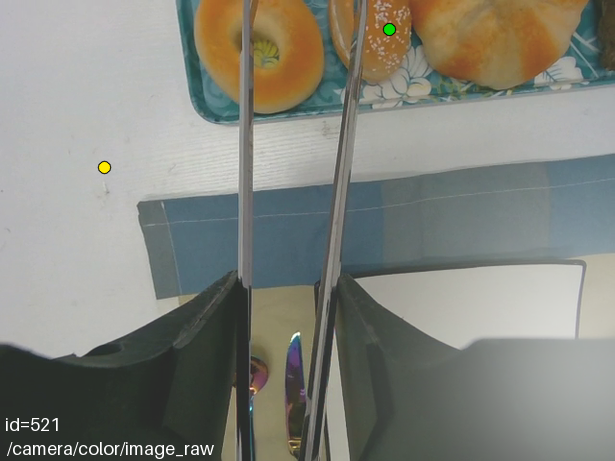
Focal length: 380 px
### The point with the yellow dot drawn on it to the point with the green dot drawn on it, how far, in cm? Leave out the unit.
24.4

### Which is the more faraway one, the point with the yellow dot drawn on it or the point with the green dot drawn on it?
point with the yellow dot drawn on it

